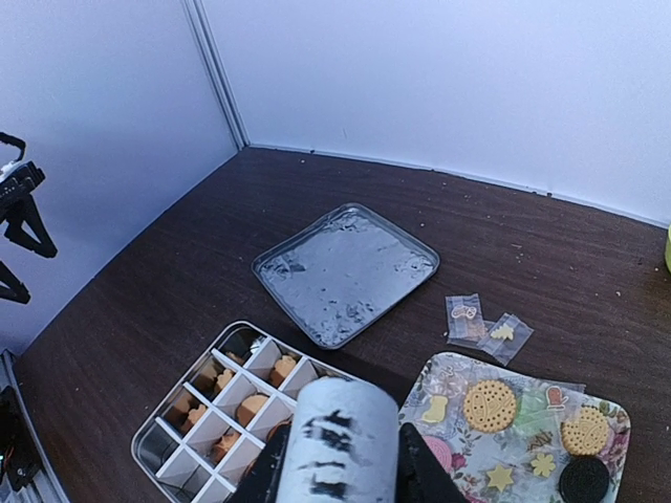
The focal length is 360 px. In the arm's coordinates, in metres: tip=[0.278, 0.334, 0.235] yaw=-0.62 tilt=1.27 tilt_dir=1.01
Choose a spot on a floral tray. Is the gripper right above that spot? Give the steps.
Floral tray: at (520, 460)
Where the gripper would land: (346, 439)
Error right in the image ≈ 0.106 m
Error up in the image ≈ 0.028 m (measured parallel to the ground, though from here the point appears below the landing spot)
Image right, in the arm's axes = (cos(yaw), sin(yaw)) = (cos(-0.62), sin(-0.62)) = (0.814, -0.581)
Image up, in the arm's axes = (-sin(yaw), cos(yaw)) = (0.581, 0.814)
Move = error right × image right + error up × image up = 0.106 × (0.814, -0.581) + 0.028 × (0.581, 0.814) = (0.103, -0.039) m
New position = tip + move = (0.278, 0.334) + (0.103, -0.039) = (0.381, 0.295) m
Distance to move = √(0.103² + (-0.039)²) = 0.110 m
Lined up (within 0.02 m)? 0.110 ≥ 0.02, so no
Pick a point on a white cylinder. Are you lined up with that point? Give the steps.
White cylinder: at (341, 458)
Where the gripper would land: (346, 439)
Error right in the image ≈ 0.005 m
Error up in the image ≈ -0.015 m
Image right, in the arm's axes = (cos(yaw), sin(yaw)) = (cos(-0.62), sin(-0.62)) = (0.814, -0.581)
Image up, in the arm's axes = (-sin(yaw), cos(yaw)) = (0.581, 0.814)
Move = error right × image right + error up × image up = 0.005 × (0.814, -0.581) + (-0.015) × (0.581, 0.814) = (-0.005, -0.015) m
New position = tip + move = (0.278, 0.334) + (-0.005, -0.015) = (0.273, 0.319) m
Distance to move = √((-0.005)² + (-0.015)²) = 0.016 m
Lined up (within 0.02 m)? 0.016 < 0.02, so yes
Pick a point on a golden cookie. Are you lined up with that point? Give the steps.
Golden cookie: at (490, 403)
Where the gripper would land: (346, 439)
Error right in the image ≈ 0.086 m
Error up in the image ≈ 0.081 m
Image right, in the arm's axes = (cos(yaw), sin(yaw)) = (cos(-0.62), sin(-0.62)) = (0.814, -0.581)
Image up, in the arm's axes = (-sin(yaw), cos(yaw)) = (0.581, 0.814)
Move = error right × image right + error up × image up = 0.086 × (0.814, -0.581) + 0.081 × (0.581, 0.814) = (0.117, 0.016) m
New position = tip + move = (0.278, 0.334) + (0.117, 0.016) = (0.395, 0.350) m
Distance to move = √(0.117² + 0.016²) = 0.118 m
Lined up (within 0.02 m)? 0.118 ≥ 0.02, so no
